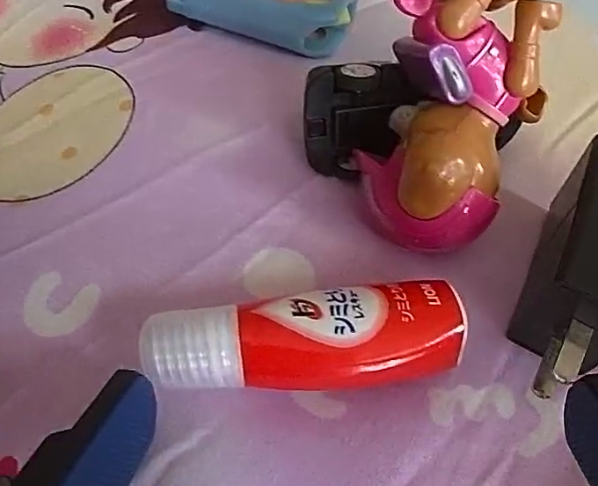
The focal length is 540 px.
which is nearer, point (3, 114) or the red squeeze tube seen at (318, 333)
the red squeeze tube seen at (318, 333)
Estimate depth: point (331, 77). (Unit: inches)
5.6 in
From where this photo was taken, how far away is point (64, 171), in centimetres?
16.0 cm
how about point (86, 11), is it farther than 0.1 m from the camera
yes
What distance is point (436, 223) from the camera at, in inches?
5.2 in
